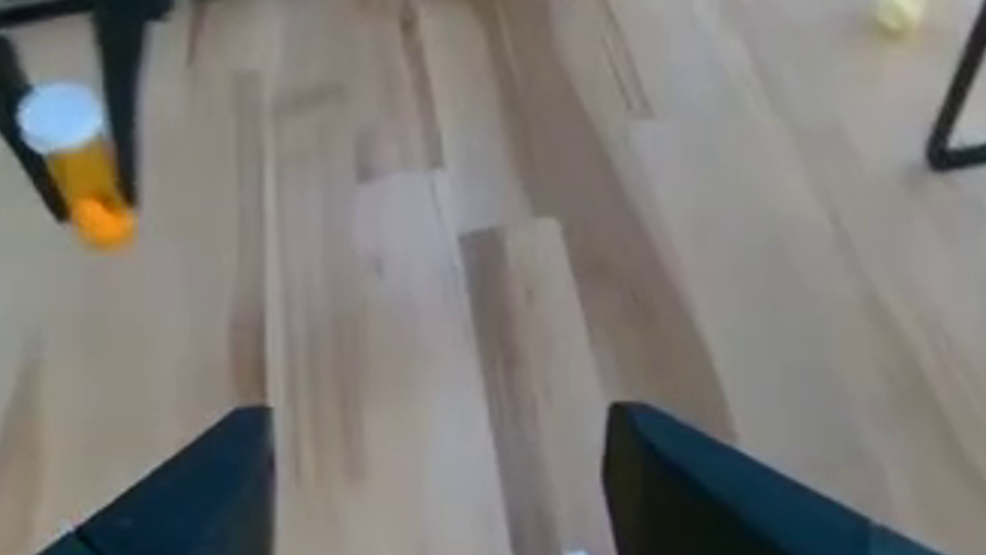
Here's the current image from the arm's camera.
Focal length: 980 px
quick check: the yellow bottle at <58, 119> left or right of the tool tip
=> It's left for the yellow bottle at <58, 119>.
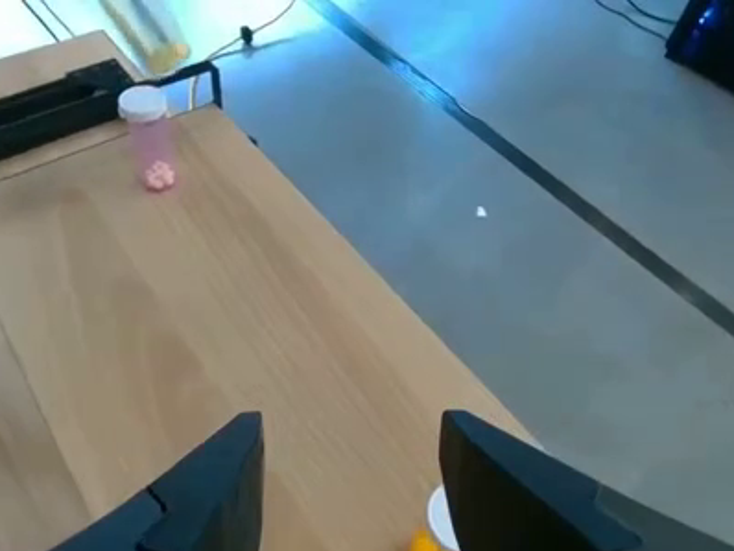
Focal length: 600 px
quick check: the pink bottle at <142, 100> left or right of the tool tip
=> It's left for the pink bottle at <142, 100>.
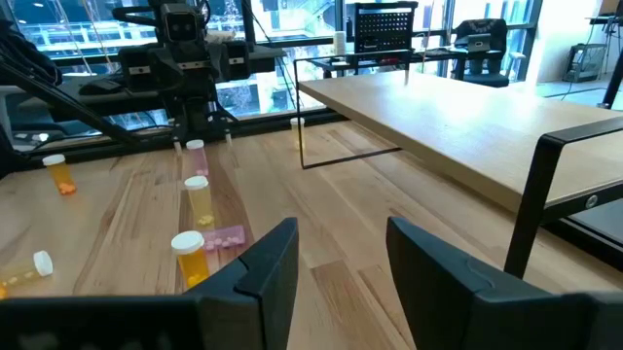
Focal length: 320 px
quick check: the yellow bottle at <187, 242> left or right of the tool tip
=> It's left for the yellow bottle at <187, 242>.
